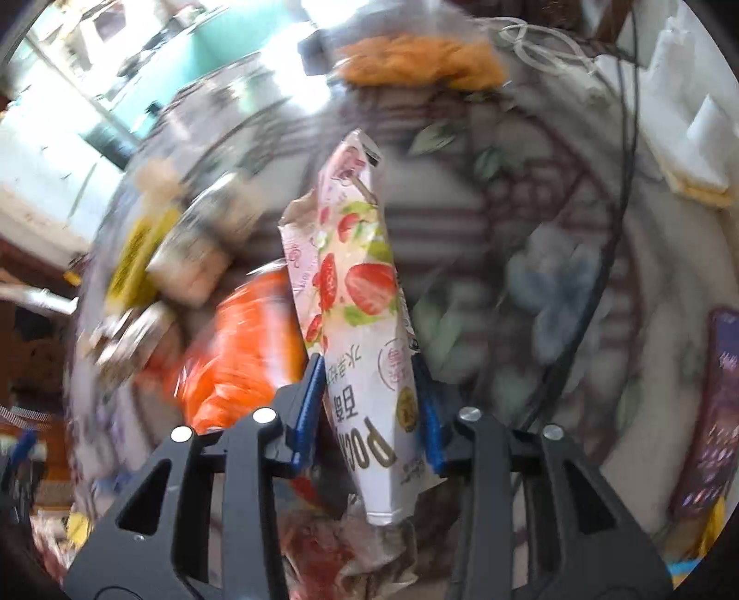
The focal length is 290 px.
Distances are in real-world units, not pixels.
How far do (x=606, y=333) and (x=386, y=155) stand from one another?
0.618 ft

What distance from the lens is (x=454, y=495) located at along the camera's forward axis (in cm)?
11.6

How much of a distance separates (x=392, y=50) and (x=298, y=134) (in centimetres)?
11.9

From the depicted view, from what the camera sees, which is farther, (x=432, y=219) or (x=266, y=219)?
(x=266, y=219)

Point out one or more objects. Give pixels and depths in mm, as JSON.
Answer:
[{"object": "orange wrapper", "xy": [236, 356], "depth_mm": 117}, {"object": "yellow carton", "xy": [134, 259], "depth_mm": 188}, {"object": "strawberry snack packet", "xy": [356, 296], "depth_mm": 94}, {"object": "table", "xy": [545, 222], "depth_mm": 149}]

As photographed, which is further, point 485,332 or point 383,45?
point 383,45

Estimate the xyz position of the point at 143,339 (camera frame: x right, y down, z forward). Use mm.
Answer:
(-150, 34, 144)

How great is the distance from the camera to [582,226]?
14.1 centimetres

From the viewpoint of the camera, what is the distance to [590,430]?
10.7 centimetres

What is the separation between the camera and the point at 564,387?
11.9 cm

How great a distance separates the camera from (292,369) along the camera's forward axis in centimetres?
11.3

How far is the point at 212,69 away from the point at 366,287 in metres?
2.985

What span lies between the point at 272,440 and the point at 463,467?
0.054 m

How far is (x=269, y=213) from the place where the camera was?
19.9 centimetres

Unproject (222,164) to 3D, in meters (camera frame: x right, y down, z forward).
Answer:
(-0.146, -0.125, 0.239)

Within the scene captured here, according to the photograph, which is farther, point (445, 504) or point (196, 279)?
point (196, 279)

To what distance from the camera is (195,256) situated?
15.5 cm

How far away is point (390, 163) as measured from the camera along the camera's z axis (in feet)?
0.615
